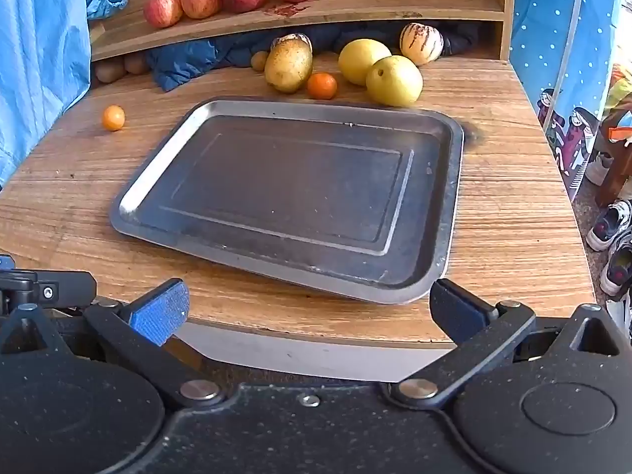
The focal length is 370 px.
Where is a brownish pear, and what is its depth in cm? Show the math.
Pixel: (289, 64)
Edge pixels: (269, 55), (309, 75)
Size in the image = sqrt((309 - 269)^2 + (75 - 55)^2) = 45 px
Real size: about 5.1 cm
Distance from the camera = focal length * real size / size in the image = 370 * 5.1 / 45 = 41.9 cm
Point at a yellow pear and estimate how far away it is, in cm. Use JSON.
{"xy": [394, 80], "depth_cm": 33.2}
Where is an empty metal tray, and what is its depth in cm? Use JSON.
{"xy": [455, 168], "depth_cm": 28.4}
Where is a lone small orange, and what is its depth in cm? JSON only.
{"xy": [113, 118], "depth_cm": 43.6}
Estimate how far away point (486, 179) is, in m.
0.29
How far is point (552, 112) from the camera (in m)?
0.53
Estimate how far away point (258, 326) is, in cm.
23.9
